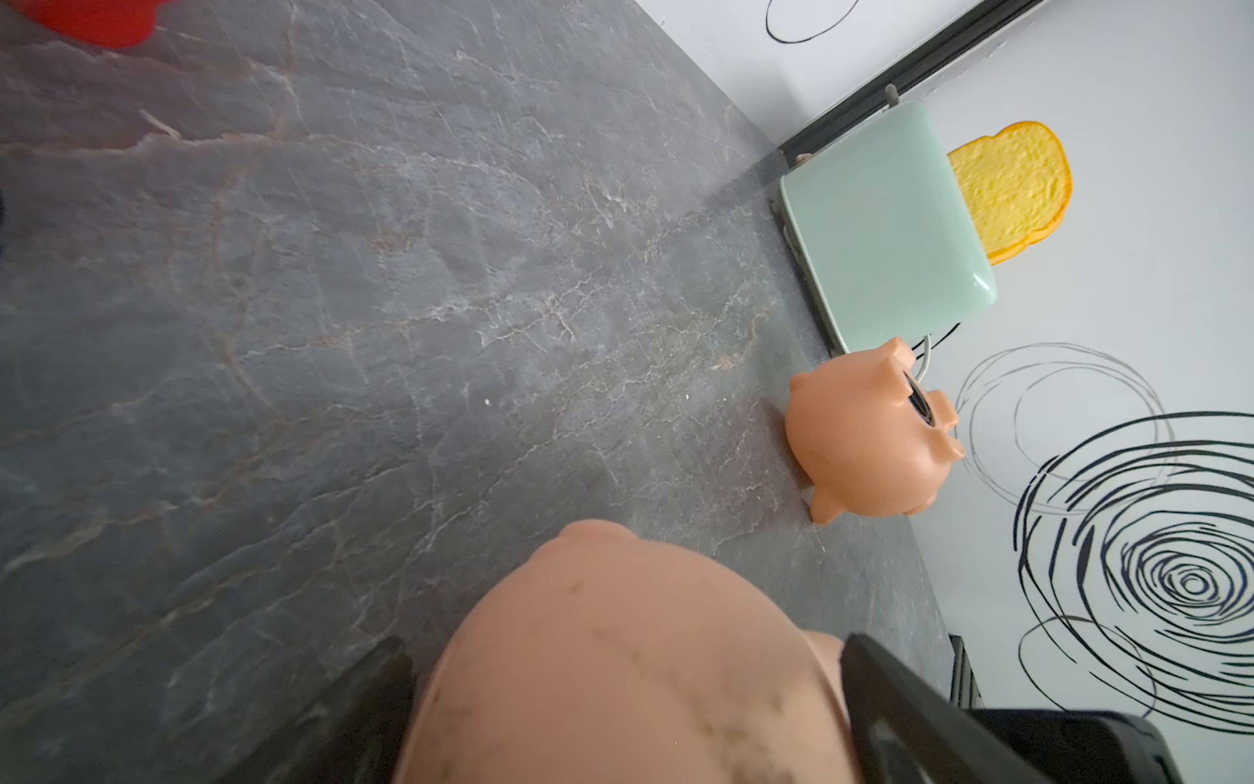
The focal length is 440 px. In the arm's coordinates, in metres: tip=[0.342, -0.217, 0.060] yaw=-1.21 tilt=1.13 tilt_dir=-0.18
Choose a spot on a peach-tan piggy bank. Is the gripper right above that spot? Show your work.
Peach-tan piggy bank: at (877, 450)
Spot straight below the gripper: (623, 644)
Gap right in the picture: about 0.244 m
Gap up in the picture: about 0.095 m
Picture right, in the arm's axes = (cos(yaw), sin(yaw)) = (cos(-1.21), sin(-1.21)) = (0.353, -0.936)
Picture up, in the arm's axes = (-sin(yaw), cos(yaw)) = (0.936, 0.353)
Move = gap right * picture right + gap up * picture up = 0.244 * (0.353, -0.936) + 0.095 * (0.936, 0.353) = (0.175, -0.195) m
Goal = tip + move = (0.342, -0.217) + (0.175, -0.195) = (0.517, -0.412) m
Length of the move = sqrt(0.175^2 + (-0.195)^2) = 0.262 m
Lined up (within 0.02 m)? 0.262 >= 0.02, so no
